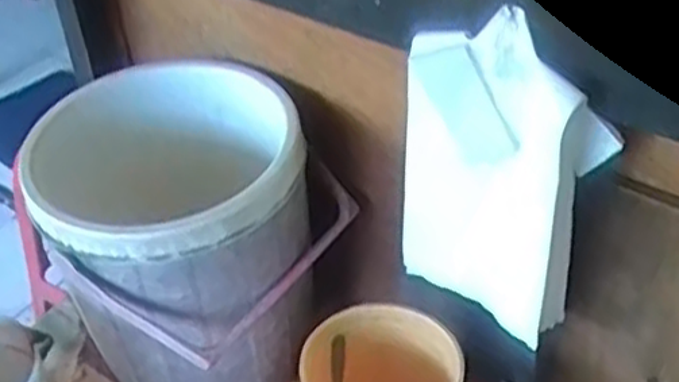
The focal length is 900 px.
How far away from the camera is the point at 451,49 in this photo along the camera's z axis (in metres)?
0.663

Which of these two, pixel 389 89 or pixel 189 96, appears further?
pixel 189 96

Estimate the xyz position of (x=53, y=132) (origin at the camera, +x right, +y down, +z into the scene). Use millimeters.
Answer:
(-260, -53, 810)

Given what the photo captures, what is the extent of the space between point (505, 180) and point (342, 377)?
28.1cm

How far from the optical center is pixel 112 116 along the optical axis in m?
0.858

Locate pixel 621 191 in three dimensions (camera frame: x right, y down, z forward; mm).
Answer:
(217, 0, 692)

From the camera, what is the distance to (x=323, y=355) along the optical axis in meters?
0.830

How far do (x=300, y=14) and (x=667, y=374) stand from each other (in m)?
0.447

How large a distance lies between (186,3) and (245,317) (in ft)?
1.080

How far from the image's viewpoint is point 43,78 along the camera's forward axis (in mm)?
2414

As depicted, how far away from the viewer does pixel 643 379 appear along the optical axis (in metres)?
0.776

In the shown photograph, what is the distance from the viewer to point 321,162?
89.1cm

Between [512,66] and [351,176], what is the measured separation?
284 millimetres

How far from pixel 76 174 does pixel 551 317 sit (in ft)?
1.489

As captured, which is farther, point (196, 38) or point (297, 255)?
point (196, 38)

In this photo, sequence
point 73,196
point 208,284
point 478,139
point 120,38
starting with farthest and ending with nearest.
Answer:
point 120,38 > point 73,196 > point 208,284 > point 478,139

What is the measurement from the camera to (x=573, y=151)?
639 mm

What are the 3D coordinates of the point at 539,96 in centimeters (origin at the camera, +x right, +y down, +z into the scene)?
(14.3, -6.8, 64.4)

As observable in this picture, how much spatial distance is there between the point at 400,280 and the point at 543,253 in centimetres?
28.6

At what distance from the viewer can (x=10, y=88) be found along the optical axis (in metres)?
2.410

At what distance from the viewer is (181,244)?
73.3 centimetres

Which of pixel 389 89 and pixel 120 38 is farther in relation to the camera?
pixel 120 38

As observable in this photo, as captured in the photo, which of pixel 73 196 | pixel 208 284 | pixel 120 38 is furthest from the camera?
pixel 120 38
